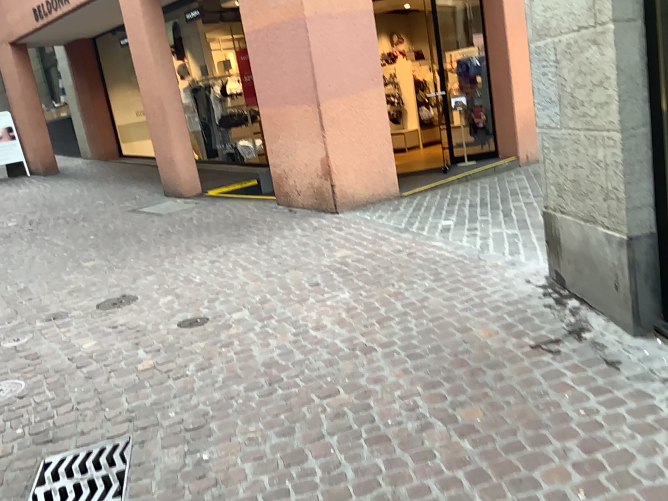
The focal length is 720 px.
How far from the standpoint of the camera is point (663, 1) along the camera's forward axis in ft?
9.54

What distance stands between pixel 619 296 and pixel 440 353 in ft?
2.82

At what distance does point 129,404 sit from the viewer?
11.2 feet

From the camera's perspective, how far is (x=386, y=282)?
14.9ft

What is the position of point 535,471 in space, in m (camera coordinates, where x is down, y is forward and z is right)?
(0.73, 2.34, 0.66)

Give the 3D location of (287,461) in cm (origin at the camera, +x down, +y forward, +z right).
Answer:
(79, 268, -17)

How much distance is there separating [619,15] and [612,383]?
58.4 inches

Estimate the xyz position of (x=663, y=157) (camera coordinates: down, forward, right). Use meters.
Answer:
(-0.40, 3.08, 1.41)

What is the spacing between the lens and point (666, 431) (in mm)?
2444

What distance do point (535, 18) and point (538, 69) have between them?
25 centimetres

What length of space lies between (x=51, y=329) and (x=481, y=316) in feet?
9.12

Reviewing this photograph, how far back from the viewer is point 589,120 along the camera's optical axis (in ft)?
10.8

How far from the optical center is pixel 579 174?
347 centimetres

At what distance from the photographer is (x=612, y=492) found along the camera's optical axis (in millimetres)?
2175

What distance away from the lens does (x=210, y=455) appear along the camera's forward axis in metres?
2.83

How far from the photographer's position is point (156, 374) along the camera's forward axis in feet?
12.2

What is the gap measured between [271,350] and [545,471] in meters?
1.79
